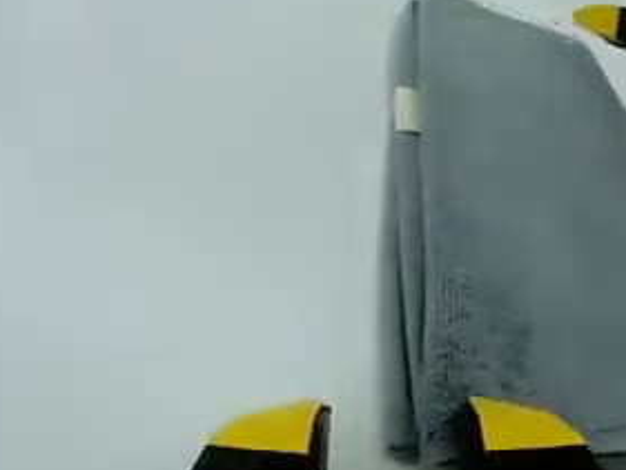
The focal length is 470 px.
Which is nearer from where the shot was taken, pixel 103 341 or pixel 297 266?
pixel 103 341

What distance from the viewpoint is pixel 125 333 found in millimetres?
143

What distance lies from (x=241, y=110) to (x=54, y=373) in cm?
15.0

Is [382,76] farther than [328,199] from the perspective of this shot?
Yes

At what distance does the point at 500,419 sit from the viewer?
0.308 ft

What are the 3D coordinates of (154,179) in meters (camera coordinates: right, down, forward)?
(-0.066, -0.021, 0.187)

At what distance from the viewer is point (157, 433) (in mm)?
126

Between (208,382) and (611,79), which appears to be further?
(611,79)

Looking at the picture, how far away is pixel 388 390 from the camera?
149 millimetres

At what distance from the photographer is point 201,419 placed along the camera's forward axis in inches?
5.18

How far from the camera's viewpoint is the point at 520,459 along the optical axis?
0.256 feet

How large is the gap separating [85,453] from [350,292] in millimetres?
108

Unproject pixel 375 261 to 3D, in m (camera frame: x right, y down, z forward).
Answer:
(0.024, 0.010, 0.183)

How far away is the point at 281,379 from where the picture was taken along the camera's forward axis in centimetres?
14.5

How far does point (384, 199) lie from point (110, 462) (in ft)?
0.499

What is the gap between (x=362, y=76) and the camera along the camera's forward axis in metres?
0.271

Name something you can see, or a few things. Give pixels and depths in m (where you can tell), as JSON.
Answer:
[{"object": "small pale tag", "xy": [408, 110], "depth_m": 0.248}, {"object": "grey towel", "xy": [553, 232]}]

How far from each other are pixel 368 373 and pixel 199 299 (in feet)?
0.201
